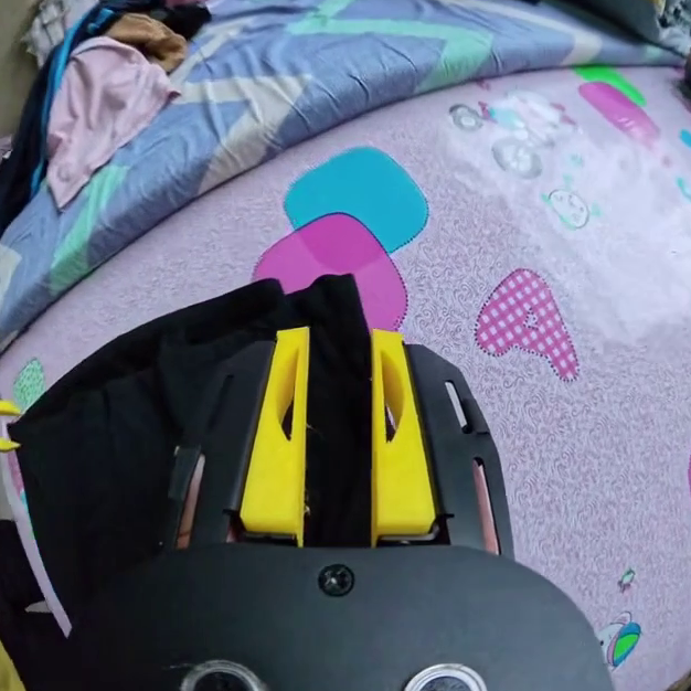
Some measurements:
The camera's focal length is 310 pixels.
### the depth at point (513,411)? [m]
Roughly 0.232 m.

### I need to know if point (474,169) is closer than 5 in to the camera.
No.

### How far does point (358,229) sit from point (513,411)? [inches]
Looks like 8.4 in.

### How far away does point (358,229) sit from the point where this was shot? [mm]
The camera is 283 mm from point (358,229).

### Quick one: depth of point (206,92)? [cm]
The depth is 30.9 cm.

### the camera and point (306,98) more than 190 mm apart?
Yes.

